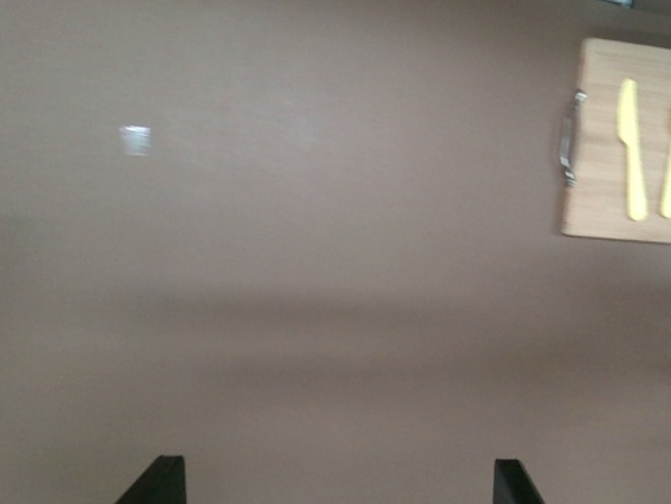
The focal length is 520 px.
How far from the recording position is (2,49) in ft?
1.851

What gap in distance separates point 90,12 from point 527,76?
0.493 metres

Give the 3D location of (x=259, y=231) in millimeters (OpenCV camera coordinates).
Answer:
(-86, -24, 611)

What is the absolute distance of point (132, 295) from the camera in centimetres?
60.1

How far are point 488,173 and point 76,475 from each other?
1.980 ft

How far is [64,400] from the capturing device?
1.980 ft

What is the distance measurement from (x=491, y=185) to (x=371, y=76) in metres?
0.195

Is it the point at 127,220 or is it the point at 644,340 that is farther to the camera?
the point at 644,340

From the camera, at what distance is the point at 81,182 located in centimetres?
58.4

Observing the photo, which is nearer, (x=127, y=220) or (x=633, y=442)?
(x=127, y=220)

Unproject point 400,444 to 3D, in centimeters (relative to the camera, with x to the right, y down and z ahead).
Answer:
(8.4, 24.6, 65.6)

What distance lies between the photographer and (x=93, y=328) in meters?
0.600

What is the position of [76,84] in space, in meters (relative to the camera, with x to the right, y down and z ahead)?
(-0.272, -0.176, 0.575)

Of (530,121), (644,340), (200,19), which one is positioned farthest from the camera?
(644,340)

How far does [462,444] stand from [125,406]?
0.418 meters

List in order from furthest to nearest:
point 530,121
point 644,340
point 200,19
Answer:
point 644,340 > point 530,121 > point 200,19

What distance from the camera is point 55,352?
0.598 m

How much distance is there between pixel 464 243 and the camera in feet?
2.099

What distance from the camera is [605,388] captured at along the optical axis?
68.2 centimetres

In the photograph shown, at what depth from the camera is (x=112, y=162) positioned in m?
0.586

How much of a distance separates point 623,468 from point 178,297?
2.118 feet

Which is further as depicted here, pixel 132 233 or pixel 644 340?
pixel 644 340

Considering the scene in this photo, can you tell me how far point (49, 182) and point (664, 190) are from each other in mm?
739
